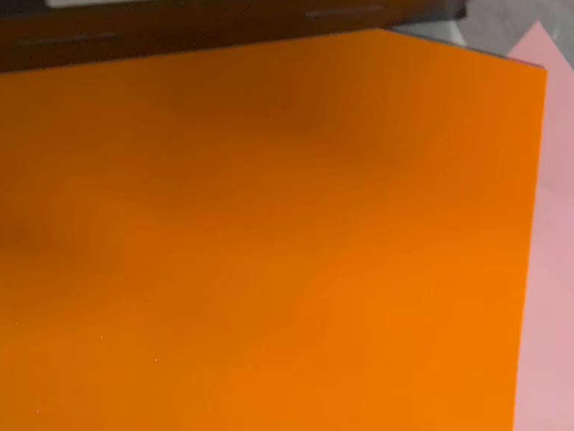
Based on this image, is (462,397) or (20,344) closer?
(20,344)

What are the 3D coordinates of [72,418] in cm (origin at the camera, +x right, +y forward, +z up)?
(-5.9, 14.8, -5.4)

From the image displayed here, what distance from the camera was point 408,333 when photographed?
6.50 inches

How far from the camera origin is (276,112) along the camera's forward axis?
0.159 metres

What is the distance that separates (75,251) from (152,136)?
37 millimetres

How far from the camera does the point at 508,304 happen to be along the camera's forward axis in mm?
172

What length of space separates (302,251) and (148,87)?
64 mm

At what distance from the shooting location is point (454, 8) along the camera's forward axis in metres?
0.159

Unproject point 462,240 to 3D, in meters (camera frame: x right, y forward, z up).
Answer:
(0.061, 0.169, -0.008)

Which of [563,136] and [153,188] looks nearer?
[153,188]

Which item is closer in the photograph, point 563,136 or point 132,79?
point 132,79

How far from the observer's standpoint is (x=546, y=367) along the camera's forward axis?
0.174 m

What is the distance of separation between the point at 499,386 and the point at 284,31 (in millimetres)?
134

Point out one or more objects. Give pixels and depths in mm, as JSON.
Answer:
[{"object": "orange paper", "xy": [191, 300], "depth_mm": 154}]

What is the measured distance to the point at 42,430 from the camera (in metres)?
0.147

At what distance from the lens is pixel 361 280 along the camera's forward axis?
0.534ft

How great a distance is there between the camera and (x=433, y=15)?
0.162 metres

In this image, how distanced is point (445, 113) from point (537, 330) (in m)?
0.082
